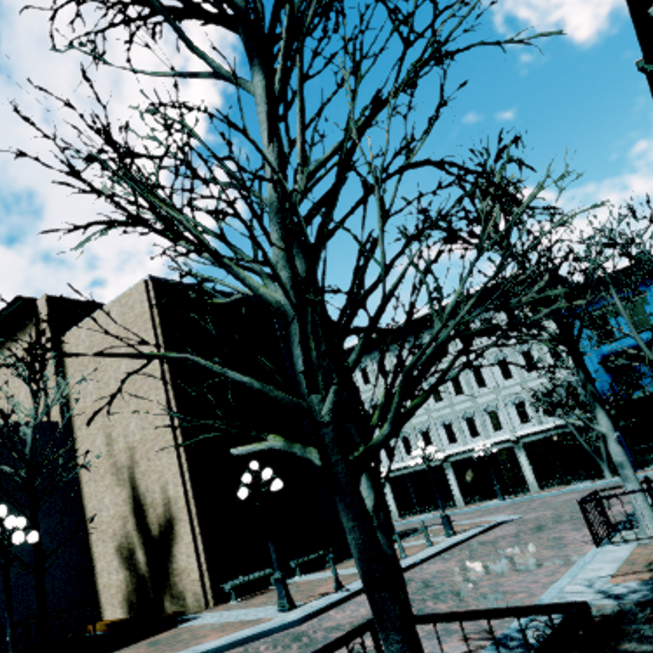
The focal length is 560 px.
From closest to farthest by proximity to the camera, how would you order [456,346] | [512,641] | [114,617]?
[512,641], [114,617], [456,346]

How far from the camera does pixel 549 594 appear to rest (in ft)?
32.3

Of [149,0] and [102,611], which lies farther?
[102,611]

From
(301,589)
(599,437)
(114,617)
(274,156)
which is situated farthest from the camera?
(599,437)

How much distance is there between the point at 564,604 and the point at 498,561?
11.3m

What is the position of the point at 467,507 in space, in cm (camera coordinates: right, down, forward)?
(879, 1180, 3809)

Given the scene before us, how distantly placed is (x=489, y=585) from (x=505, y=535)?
848 cm

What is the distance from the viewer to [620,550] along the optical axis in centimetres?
1233

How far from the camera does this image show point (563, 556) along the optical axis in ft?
45.9

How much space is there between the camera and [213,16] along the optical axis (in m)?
5.04

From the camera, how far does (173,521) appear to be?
18.3m

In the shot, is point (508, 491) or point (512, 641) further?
point (508, 491)

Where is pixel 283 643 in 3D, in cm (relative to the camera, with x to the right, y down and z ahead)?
(-91, 627, 1097)

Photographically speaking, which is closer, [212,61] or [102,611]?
[212,61]

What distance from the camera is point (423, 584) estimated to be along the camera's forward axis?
14235mm

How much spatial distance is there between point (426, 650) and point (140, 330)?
15234 millimetres

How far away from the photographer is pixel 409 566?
1699 cm

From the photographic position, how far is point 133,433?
19967 mm

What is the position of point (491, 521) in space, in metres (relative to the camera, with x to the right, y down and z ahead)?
(7.06, 8.66, 26.10)

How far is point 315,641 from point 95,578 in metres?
13.7

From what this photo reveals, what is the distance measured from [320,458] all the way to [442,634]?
22.1 ft

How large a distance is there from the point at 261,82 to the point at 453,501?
39256 mm

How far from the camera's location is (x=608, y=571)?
420 inches
